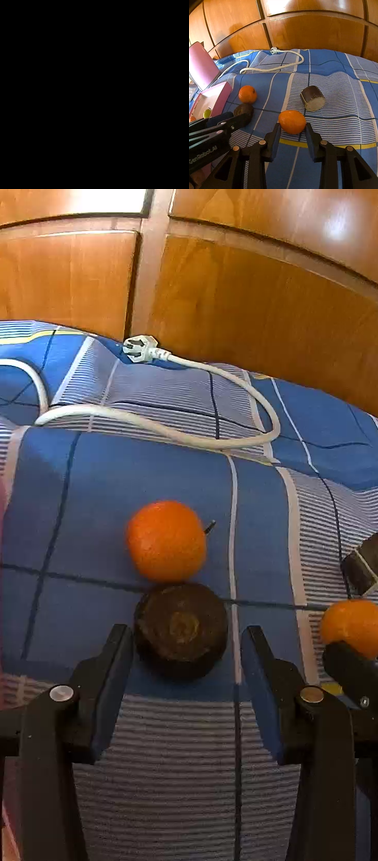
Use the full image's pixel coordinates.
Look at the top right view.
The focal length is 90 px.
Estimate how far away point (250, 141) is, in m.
0.122
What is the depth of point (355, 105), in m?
0.125
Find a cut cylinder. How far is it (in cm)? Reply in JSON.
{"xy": [313, 98], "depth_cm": 12.2}
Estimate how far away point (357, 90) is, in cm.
14.8
